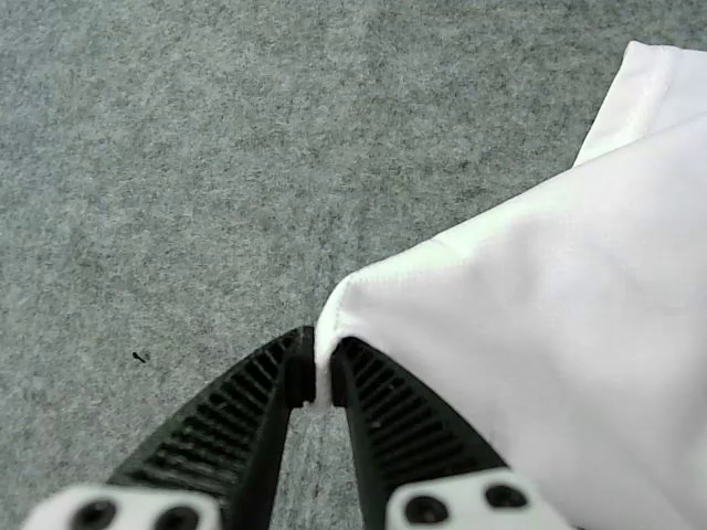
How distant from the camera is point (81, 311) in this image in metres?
0.250

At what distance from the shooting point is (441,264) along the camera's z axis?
160mm

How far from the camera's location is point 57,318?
254 mm

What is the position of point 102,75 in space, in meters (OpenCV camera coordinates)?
(-0.136, -0.105, 0.289)

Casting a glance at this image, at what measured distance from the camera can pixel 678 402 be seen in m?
0.145

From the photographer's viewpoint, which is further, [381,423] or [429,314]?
[429,314]

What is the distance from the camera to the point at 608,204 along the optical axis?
161 millimetres

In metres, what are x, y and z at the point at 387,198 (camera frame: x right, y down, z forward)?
(0.021, -0.026, 0.216)

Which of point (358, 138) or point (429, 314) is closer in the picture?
point (429, 314)

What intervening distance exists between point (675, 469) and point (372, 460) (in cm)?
11.0

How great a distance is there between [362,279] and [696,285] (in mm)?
99

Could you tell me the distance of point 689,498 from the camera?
0.466 ft

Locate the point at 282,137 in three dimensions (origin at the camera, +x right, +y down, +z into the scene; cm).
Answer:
(-2.7, -5.8, 24.0)

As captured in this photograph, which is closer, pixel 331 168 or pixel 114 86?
pixel 331 168

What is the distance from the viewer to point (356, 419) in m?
0.098

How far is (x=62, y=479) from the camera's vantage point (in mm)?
228

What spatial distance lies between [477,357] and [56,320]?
8.20 inches

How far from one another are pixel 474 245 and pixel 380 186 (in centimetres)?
6.9

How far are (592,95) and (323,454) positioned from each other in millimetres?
177

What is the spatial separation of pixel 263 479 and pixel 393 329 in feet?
0.243

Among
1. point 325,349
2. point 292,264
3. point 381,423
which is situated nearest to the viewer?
point 381,423

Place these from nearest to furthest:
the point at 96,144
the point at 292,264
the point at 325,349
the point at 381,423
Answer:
the point at 381,423 < the point at 325,349 < the point at 292,264 < the point at 96,144

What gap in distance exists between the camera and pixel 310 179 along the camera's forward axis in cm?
23.0
